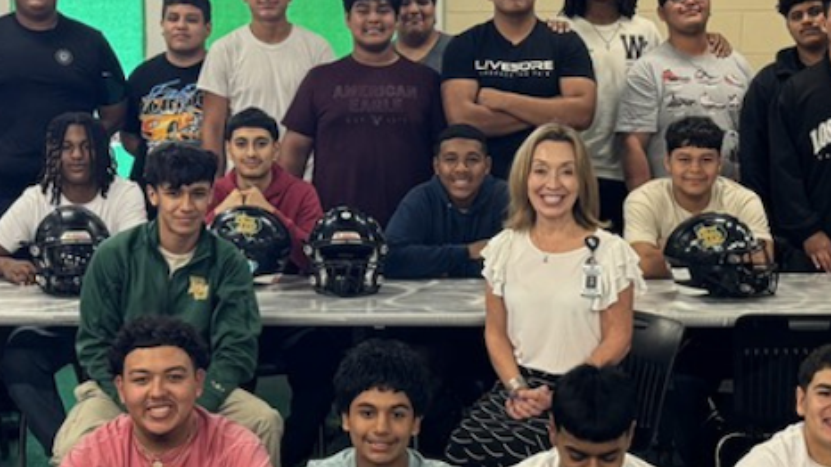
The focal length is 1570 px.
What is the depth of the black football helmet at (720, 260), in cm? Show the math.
Edges: (665, 254), (772, 254)
Actual span ≈ 35.0 cm
Span in the image = 772 - 665 = 107 px
Distance from the camera = focal length × actual span / span in the image = 1570 × 35.0 / 107 = 513.6 cm
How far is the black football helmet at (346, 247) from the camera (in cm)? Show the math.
Edges: (346, 208), (346, 298)
Actual span ≈ 30.6 cm
Span in the image = 298 - 208 = 90 px
Distance from the camera = focal length × actual span / span in the image = 1570 × 30.6 / 90 = 533.8 cm
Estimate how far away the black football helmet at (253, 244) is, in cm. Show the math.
Edges: (228, 209), (287, 271)
Actual span ≈ 30.3 cm
Span in the image = √((287 - 228)² + (271 - 209)²) = 86 px
Distance from the camera = focal length × actual span / span in the image = 1570 × 30.3 / 86 = 553.2 cm
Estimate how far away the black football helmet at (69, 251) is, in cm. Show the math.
Edges: (85, 207), (44, 292)
Actual span ≈ 33.1 cm
Span in the image = √((85 - 44)² + (292 - 207)²) = 94 px
Distance from the camera = focal length × actual span / span in the image = 1570 × 33.1 / 94 = 552.8 cm
